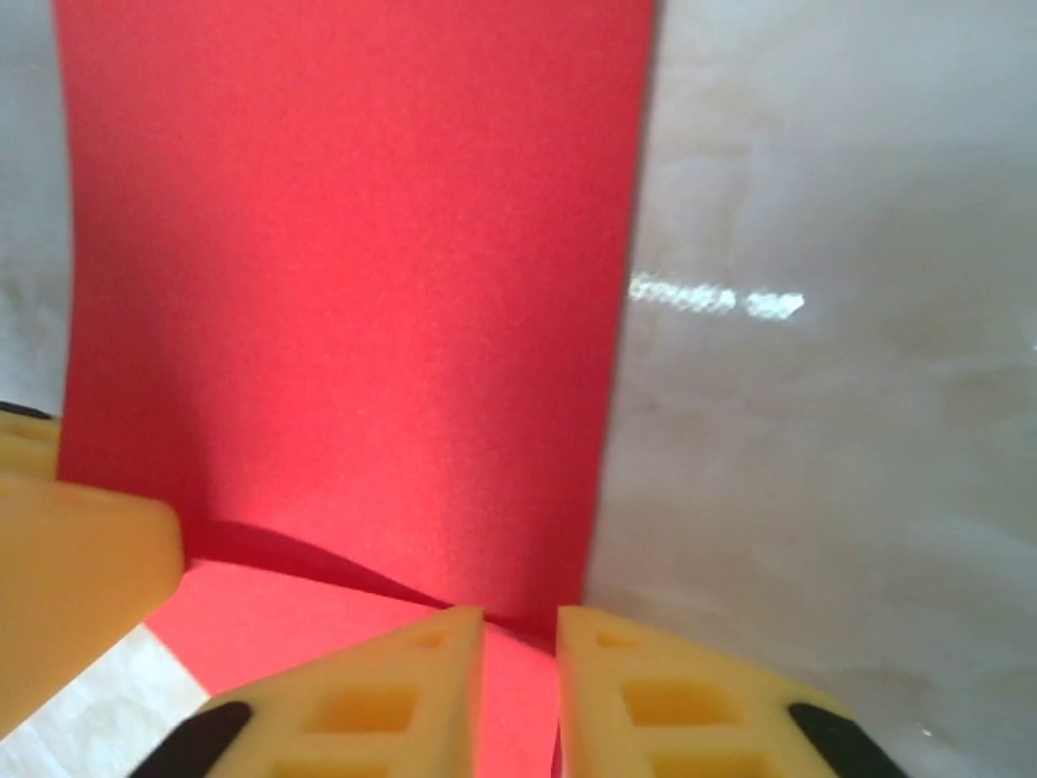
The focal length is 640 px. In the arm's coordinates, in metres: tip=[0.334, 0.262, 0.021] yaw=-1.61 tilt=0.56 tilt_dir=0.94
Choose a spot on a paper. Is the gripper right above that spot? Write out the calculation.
Paper: pixel (357, 292)
Where the gripper would land: (548, 610)
Offset right in the picture ≈ -0.033 m
Offset up in the picture ≈ 0.050 m
Picture right, in the arm's axes = (cos(yaw), sin(yaw)) = (cos(-1.61), sin(-1.61)) = (-0.039, -0.999)
Picture up, in the arm's axes = (-sin(yaw), cos(yaw)) = (0.999, -0.039)
Move = offset right × picture right + offset up × picture up = -0.033 × (-0.039, -0.999) + 0.050 × (0.999, -0.039) = (0.051, 0.031) m
Goal = tip + move = (0.334, 0.262) + (0.051, 0.031) = (0.385, 0.293) m
Distance to move = √(0.051² + 0.031²) = 0.060 m
Lined up (within 0.02 m)? 0.060 ≥ 0.02, so no
